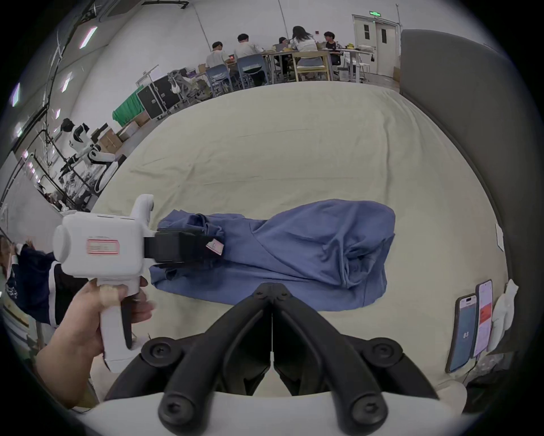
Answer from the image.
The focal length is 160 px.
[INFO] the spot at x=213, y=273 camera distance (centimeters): 25.3
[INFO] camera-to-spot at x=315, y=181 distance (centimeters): 32.6
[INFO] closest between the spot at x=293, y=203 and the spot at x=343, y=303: spot at x=343, y=303
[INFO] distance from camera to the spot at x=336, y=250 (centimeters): 20.6
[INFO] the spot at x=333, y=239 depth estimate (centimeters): 20.7
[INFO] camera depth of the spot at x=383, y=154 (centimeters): 33.2
